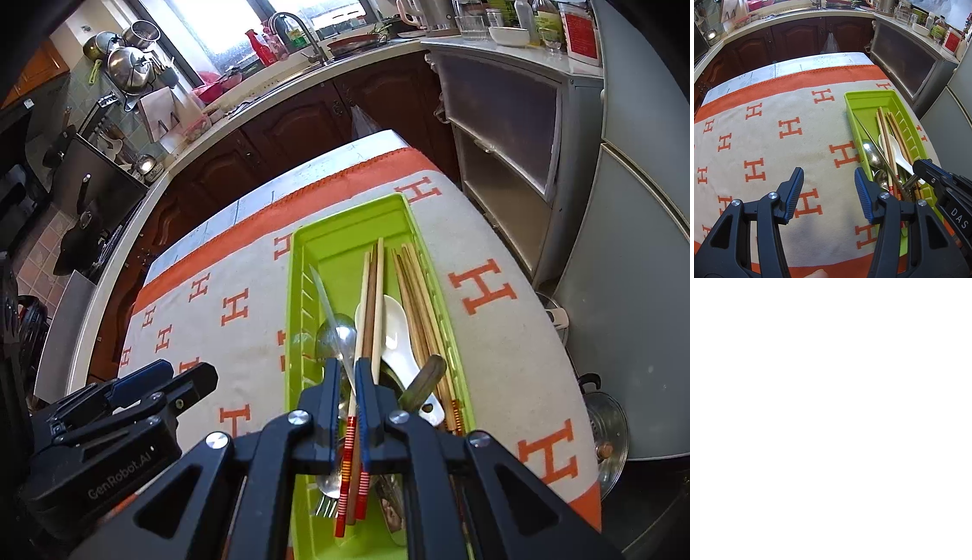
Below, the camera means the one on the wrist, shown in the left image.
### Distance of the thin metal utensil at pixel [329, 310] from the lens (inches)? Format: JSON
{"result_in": 9.6}

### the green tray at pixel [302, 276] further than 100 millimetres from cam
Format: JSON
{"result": true}

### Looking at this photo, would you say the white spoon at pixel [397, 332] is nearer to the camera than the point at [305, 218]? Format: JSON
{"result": true}

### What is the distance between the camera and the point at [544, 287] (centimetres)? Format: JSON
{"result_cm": 68.3}

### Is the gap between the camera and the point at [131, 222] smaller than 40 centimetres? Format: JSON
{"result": false}

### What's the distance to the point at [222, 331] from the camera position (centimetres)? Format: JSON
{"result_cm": 30.0}

